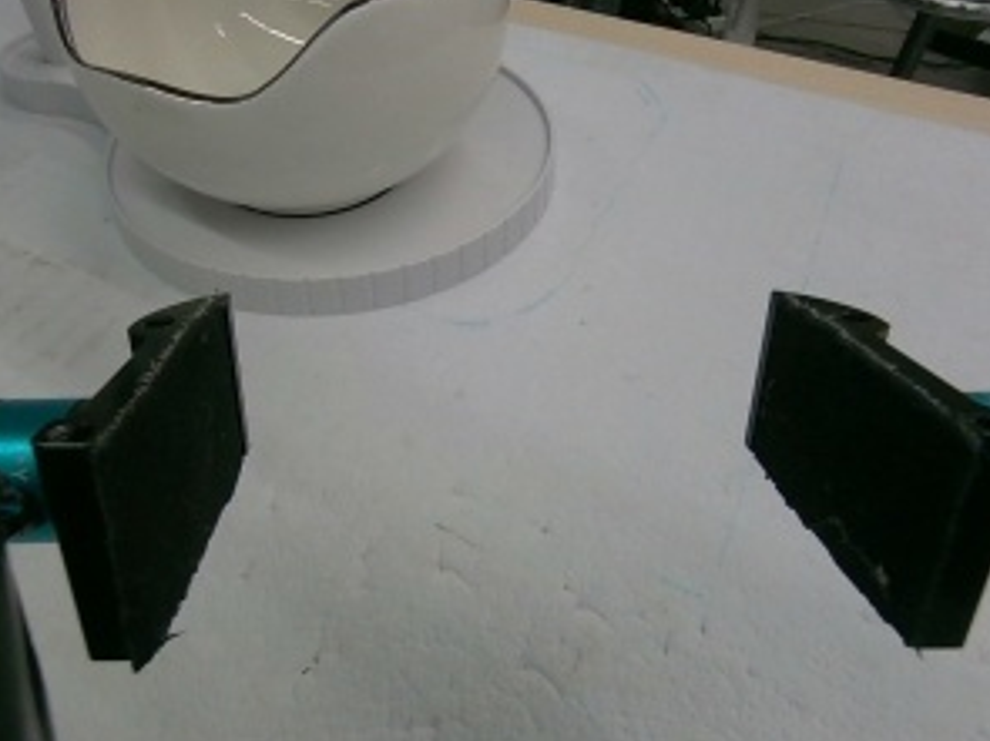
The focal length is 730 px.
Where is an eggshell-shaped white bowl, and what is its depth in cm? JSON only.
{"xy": [290, 132], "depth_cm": 19.1}
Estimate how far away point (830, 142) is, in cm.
29.0
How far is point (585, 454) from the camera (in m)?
0.194
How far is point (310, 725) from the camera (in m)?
0.150
